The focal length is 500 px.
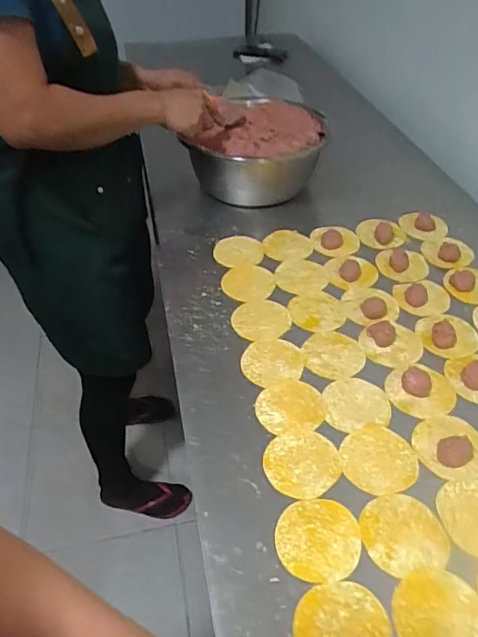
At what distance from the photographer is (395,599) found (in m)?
0.46

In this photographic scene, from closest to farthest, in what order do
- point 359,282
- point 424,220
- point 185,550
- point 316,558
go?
point 316,558 → point 359,282 → point 424,220 → point 185,550

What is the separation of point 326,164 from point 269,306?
0.33 meters

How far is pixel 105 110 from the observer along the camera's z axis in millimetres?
781

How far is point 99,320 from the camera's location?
918 mm

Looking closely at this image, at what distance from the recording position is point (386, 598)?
459 millimetres

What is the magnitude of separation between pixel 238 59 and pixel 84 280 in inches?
35.52

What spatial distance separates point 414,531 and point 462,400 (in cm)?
19.5

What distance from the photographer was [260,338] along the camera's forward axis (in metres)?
0.69

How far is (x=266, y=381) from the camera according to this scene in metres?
0.64

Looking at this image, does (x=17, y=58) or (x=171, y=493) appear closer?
(x=17, y=58)

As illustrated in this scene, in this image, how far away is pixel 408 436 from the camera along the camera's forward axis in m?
0.58

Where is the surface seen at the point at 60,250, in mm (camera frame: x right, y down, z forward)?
(-293, -111, 830)

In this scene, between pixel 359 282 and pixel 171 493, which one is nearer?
pixel 359 282

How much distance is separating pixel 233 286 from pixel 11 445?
1.06 m

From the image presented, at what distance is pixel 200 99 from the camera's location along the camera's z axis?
835 millimetres

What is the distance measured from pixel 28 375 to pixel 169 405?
804mm

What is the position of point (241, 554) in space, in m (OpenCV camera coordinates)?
(0.002, 0.230, 0.493)

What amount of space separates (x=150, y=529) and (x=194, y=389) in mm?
815

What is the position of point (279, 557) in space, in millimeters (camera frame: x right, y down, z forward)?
(40, 230, 487)

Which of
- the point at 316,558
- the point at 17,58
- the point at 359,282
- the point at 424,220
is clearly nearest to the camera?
the point at 316,558

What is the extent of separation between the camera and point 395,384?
628 mm

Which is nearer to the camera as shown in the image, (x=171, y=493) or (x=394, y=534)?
(x=394, y=534)
